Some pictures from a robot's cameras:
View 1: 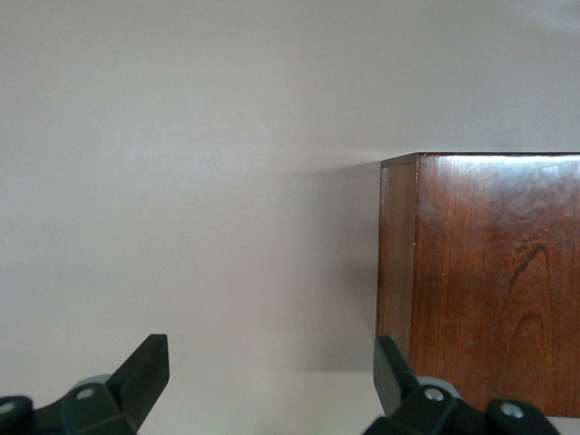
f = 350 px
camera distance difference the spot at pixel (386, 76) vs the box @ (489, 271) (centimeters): 18.0
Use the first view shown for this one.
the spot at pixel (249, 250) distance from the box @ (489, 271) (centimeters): 39.8
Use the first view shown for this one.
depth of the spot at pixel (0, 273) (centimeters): 68.5
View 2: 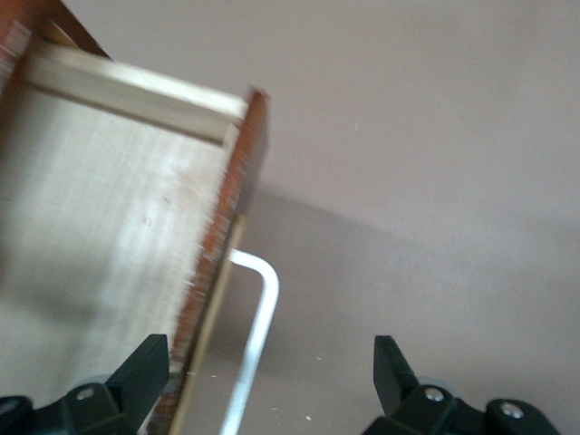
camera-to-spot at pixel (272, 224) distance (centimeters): 35.3
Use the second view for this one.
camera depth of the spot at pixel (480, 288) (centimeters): 34.4
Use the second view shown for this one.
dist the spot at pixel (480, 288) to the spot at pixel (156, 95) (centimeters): 33.0
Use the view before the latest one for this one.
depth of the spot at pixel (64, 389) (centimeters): 70.7
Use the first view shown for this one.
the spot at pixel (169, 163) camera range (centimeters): 65.0
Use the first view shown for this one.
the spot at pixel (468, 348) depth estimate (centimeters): 45.1
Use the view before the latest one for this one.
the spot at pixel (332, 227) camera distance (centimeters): 65.2
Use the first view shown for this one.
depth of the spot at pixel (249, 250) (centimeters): 66.3
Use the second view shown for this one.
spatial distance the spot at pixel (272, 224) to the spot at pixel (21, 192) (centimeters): 20.3
